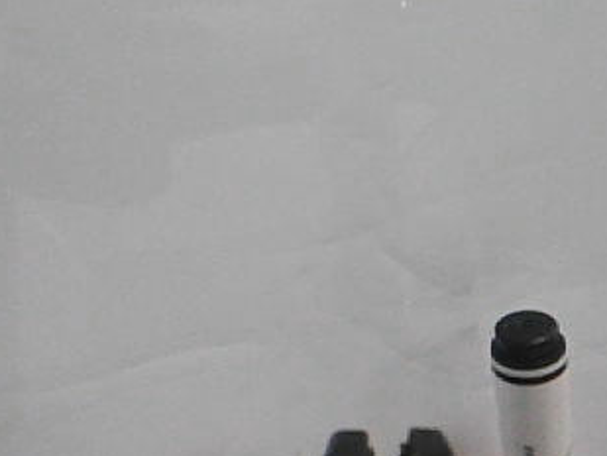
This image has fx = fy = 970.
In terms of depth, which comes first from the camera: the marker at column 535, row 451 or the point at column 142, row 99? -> point at column 142, row 99
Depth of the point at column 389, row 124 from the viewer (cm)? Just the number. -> 19.0
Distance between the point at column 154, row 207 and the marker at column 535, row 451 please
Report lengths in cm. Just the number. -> 9.4
